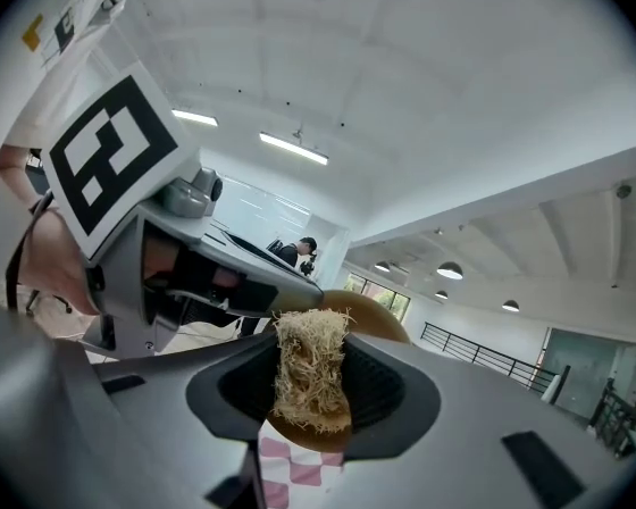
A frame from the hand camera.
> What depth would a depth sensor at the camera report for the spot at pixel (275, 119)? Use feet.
9.3
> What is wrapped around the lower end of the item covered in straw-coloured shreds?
Pink and white checked paper
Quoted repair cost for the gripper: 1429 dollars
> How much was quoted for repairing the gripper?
The quoted repair cost was 1429 dollars.
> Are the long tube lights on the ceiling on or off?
On
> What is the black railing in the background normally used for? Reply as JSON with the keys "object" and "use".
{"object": "black railing", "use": "stopping people from falling over an edge"}
